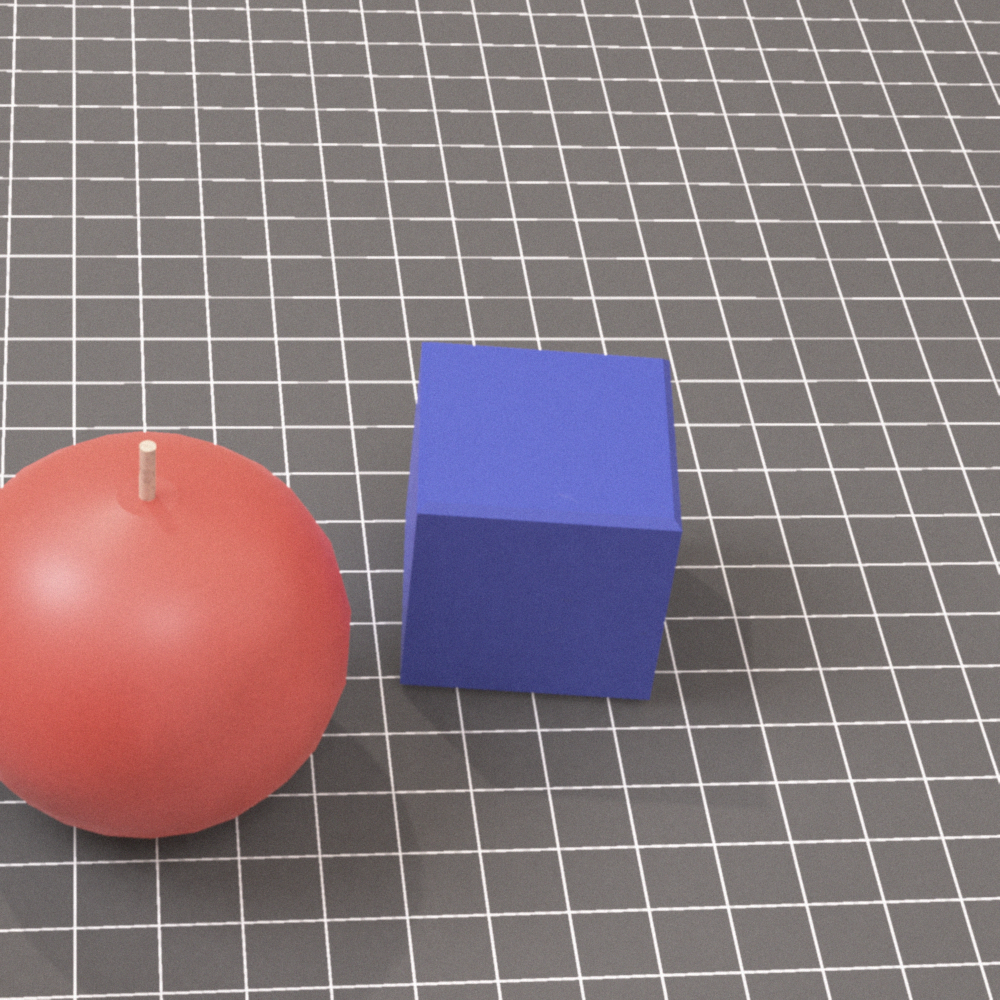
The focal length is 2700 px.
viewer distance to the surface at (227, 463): 42.2 cm
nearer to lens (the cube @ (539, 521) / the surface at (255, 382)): The cube @ (539, 521)
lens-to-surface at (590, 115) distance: 60.1 cm
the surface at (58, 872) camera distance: 43.1 cm
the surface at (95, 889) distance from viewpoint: 43.0 cm
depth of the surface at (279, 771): 41.9 cm
